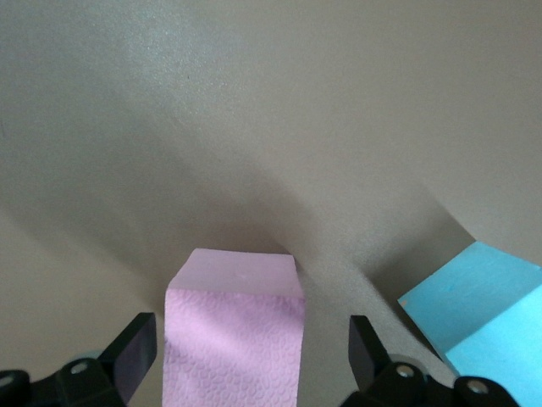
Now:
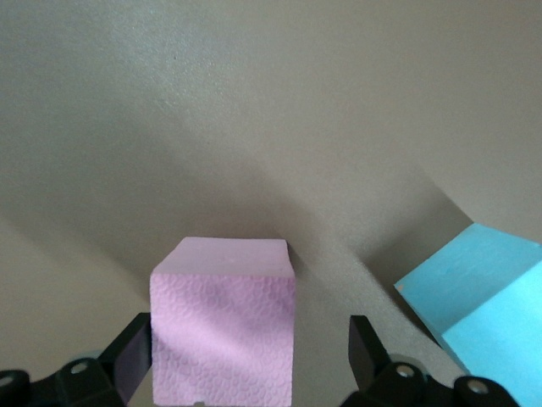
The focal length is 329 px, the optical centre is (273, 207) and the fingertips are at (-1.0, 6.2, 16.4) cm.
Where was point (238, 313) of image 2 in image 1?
[249, 330]
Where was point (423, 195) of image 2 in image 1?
[427, 213]
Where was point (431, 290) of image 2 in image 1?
[435, 307]
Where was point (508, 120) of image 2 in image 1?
[510, 141]
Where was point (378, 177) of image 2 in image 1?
[384, 196]
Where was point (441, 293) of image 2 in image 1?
[445, 311]
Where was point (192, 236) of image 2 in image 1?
[202, 248]
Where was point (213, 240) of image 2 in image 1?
[222, 251]
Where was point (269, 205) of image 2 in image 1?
[277, 220]
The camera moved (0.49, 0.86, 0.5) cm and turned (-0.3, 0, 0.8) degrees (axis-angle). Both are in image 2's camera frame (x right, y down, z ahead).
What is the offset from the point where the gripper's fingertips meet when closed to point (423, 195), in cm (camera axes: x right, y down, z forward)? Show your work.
In image 1: (427, 213)
Lens distortion: small
With the camera's turn undone = (427, 213) rotated by (0.3, 0, -0.8) degrees = (427, 209)
Shift in y = 209 - 195 = 14 px
Pixels from centre = 209 - 207 = 2 px
Depth = (focal length * move down - pixels from centre * move ahead) / shift = (329 * 0.86 - 2 * 0.5) / 14 = (282.94 - 1) / 14 = 281.94 / 14 = 20.1 cm
Right of the camera = (x - centre x) * depth / focal length = (423 - 273) * 20.1 / 329 = 9.2 cm
Down from the camera = (y - centre y) * depth / focal length = (195 - 207) * 20.1 / 329 = -0.7 cm
Offset = (right, down, depth) - fingertips = (9.2, -0.7, 20.1) - (-1.0, 6.2, 16.4) = (10.2, -6.9, 3.7) cm
Between the fingers? no
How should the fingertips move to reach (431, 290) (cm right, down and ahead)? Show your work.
In image 1: (435, 307)
Lens distortion: small
With the camera's turn undone = (435, 307) rotated by (0.3, 0, -0.8) degrees = (436, 303)
Shift in y = 303 - 290 = 13 px
Pixels from centre = 303 - 207 = 96 px
Depth = (focal length * move down - pixels from centre * move ahead) / shift = (329 * 0.86 - 96 * 0.5) / 13 = (282.94 - 48) / 13 = 234.94 / 13 = 18.1 cm
Right of the camera = (x - centre x) * depth / focal length = (431 - 273) * 18.1 / 329 = 8.7 cm
Down from the camera = (y - centre y) * depth / focal length = (290 - 207) * 18.1 / 329 = 4.6 cm
Offset = (right, down, depth) - fingertips = (8.7, 4.6, 18.1) - (-1.0, 6.2, 16.4) = (9.7, -1.6, 1.7) cm
Between the fingers? no
